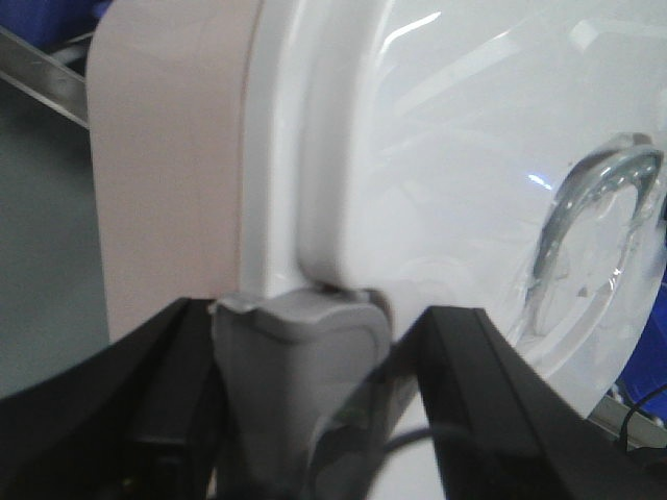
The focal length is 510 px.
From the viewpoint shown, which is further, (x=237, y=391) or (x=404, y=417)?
(x=404, y=417)

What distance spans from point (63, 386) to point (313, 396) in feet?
0.138

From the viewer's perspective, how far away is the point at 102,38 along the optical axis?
0.111 metres

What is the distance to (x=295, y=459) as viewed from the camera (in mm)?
101

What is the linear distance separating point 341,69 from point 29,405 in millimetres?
70

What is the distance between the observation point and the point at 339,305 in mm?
98

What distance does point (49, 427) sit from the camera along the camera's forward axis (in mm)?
64

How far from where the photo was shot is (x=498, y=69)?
4.64 inches

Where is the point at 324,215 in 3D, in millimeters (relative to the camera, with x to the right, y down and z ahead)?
(1, -2, 97)

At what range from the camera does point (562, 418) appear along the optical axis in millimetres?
74

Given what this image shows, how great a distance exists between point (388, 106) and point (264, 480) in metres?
0.078

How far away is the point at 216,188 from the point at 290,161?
17 mm

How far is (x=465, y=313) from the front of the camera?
10.6cm

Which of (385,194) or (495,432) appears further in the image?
(385,194)

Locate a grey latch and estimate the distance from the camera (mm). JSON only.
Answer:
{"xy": [301, 344], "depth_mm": 90}

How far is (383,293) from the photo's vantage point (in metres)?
0.109

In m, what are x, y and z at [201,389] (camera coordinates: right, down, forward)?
(-0.019, 0.027, 0.085)

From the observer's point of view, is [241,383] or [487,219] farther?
[487,219]
